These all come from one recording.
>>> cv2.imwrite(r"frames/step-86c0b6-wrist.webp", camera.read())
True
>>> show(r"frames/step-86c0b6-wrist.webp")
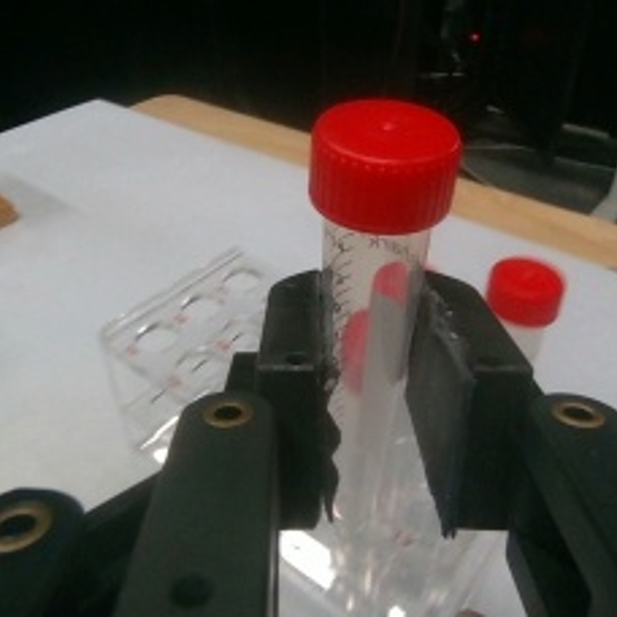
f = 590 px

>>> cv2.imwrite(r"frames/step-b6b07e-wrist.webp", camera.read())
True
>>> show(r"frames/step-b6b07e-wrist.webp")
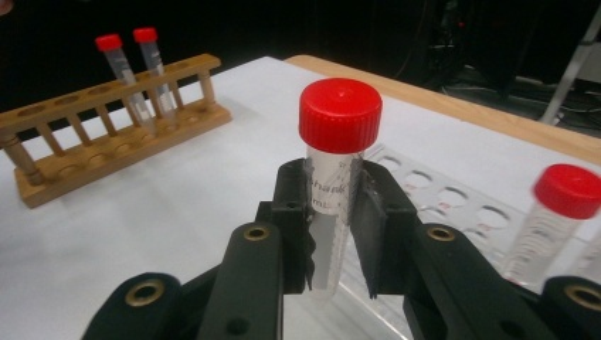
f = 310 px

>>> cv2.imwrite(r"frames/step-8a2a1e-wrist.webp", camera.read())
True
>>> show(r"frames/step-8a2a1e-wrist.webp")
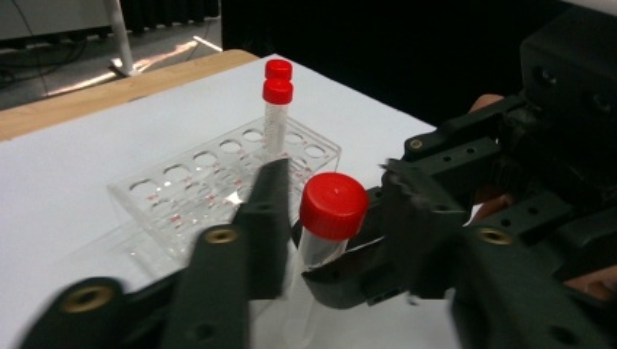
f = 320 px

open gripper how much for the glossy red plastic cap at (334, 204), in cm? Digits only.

2.1

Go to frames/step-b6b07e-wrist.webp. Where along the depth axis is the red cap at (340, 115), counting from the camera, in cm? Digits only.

5.8

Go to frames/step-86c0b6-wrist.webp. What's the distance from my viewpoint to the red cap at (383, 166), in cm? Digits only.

6.3

